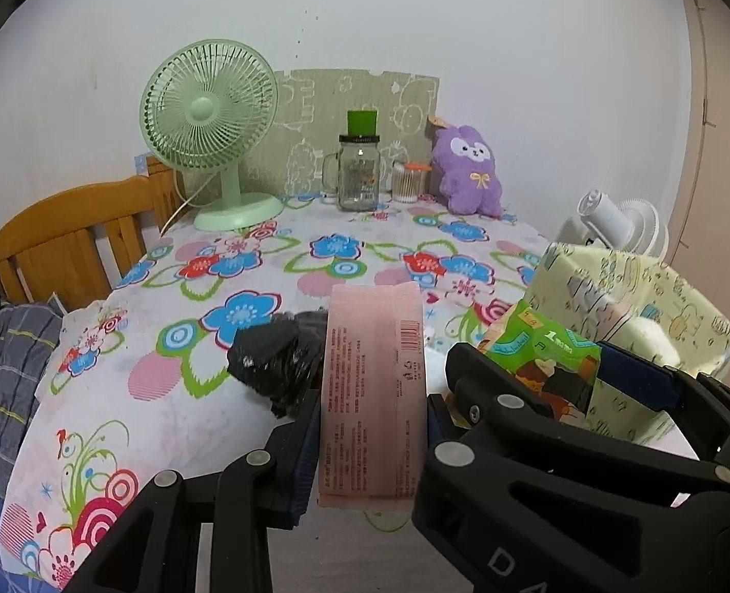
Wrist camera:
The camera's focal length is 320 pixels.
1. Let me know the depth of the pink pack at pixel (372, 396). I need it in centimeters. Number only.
10.7
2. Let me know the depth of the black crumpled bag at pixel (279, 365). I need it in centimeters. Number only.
17.9
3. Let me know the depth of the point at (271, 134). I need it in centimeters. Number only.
57.8
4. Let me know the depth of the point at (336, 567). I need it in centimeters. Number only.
11.6
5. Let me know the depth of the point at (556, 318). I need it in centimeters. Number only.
20.4
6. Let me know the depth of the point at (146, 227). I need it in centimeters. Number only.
60.7
